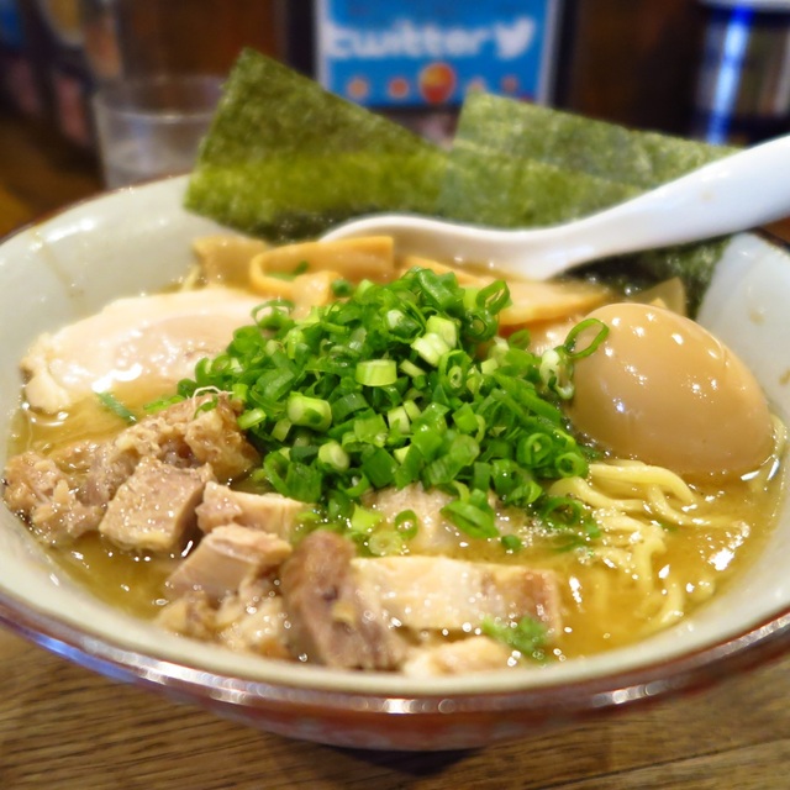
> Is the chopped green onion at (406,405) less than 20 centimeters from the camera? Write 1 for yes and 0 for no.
0
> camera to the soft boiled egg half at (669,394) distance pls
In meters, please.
0.273 meters
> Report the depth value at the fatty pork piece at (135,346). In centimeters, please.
31.8 centimeters
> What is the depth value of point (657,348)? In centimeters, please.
27.7 centimeters
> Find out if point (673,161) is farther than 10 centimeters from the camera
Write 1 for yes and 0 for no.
1
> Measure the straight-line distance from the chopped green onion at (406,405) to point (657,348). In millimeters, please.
60 millimeters
